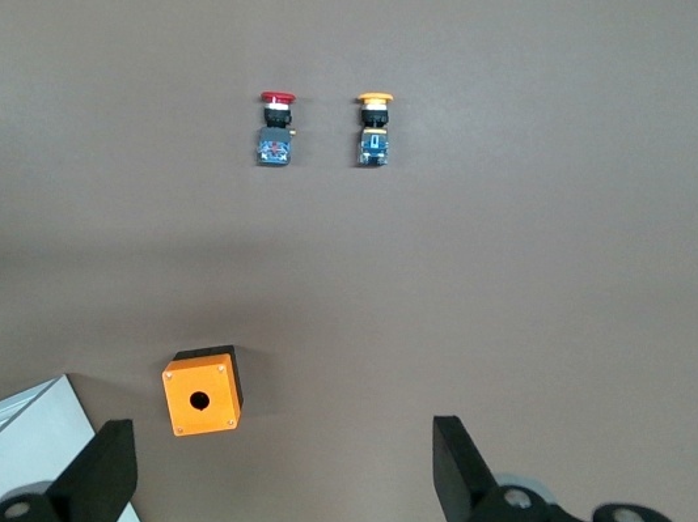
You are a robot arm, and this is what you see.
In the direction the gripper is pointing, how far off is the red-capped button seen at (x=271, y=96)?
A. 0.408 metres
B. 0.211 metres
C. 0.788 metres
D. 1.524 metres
A
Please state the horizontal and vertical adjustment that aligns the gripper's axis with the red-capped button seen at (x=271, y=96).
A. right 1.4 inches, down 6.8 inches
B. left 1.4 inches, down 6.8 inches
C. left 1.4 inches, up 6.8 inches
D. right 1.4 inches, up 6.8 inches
C
